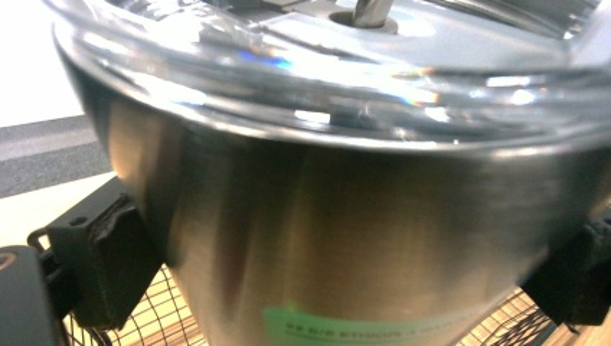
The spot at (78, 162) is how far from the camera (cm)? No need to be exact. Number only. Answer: 134
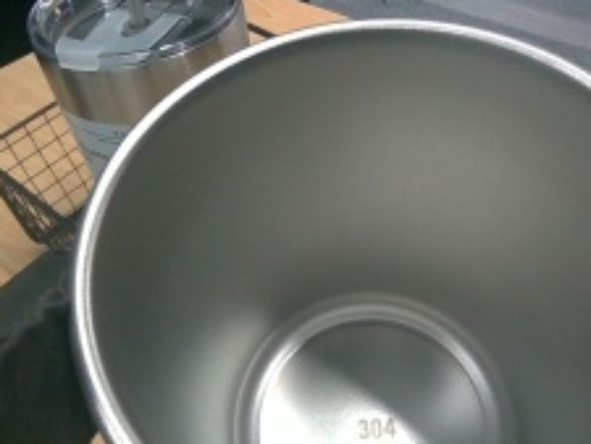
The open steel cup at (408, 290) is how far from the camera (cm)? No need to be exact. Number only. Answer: 12
